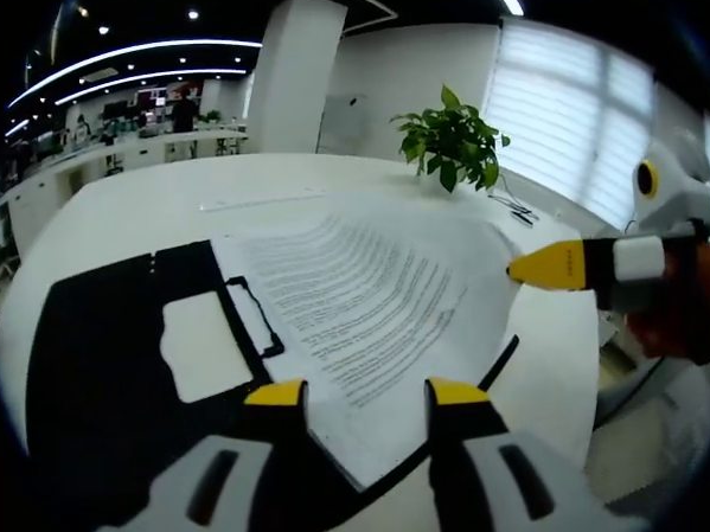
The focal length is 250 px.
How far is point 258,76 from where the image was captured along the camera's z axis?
2119mm

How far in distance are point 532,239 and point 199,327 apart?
781 millimetres

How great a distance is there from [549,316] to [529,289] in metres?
0.066

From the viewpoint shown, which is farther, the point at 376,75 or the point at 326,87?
the point at 376,75

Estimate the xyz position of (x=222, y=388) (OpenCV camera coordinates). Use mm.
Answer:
(-85, 77, 128)

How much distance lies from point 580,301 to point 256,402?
0.527 metres

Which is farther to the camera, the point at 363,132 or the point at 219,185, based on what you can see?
the point at 363,132

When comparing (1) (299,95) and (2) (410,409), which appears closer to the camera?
(2) (410,409)

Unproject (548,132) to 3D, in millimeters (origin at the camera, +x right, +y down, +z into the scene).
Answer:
(1693, -1203, 1468)

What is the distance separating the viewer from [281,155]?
2.981ft

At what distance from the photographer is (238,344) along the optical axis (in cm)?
16.3

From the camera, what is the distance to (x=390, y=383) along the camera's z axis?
153 millimetres

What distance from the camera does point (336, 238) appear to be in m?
0.318

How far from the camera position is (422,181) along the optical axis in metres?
0.906

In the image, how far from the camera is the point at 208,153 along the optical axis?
3632mm

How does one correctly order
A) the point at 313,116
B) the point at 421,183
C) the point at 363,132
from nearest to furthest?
the point at 421,183 < the point at 313,116 < the point at 363,132

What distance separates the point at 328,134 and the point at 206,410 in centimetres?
373.5

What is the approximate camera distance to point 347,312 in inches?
8.16

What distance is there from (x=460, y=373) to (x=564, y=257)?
0.113 metres

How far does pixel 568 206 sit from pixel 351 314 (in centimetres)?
232.8

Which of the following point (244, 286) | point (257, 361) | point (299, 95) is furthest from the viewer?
point (299, 95)

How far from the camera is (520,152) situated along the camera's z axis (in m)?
1.733

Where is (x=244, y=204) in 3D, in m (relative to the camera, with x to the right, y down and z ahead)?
(-0.195, -0.108, 0.401)
